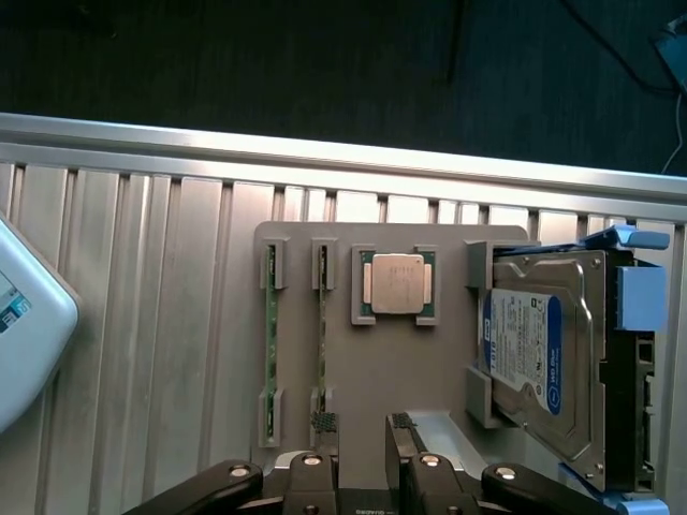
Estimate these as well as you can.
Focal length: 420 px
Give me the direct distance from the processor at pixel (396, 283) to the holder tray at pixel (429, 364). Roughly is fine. 69 mm
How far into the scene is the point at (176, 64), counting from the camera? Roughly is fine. 1176 mm
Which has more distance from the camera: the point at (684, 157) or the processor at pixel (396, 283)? The point at (684, 157)
